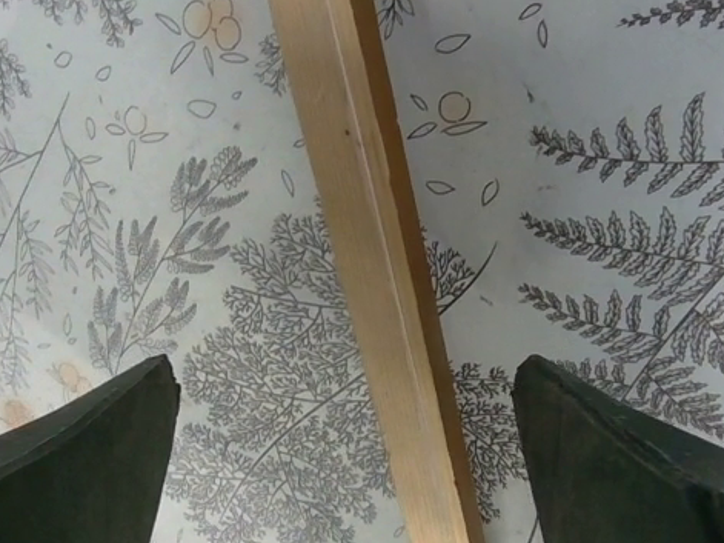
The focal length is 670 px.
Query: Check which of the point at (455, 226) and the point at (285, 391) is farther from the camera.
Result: point at (285, 391)
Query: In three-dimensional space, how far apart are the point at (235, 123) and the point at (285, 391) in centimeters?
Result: 8.1
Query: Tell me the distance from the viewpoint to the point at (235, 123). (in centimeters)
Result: 17.9
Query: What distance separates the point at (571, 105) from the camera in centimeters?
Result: 14.5
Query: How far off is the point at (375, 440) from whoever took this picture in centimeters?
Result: 19.7
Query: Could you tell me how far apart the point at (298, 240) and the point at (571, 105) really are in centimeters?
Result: 7.8
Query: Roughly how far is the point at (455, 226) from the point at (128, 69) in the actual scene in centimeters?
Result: 10.2
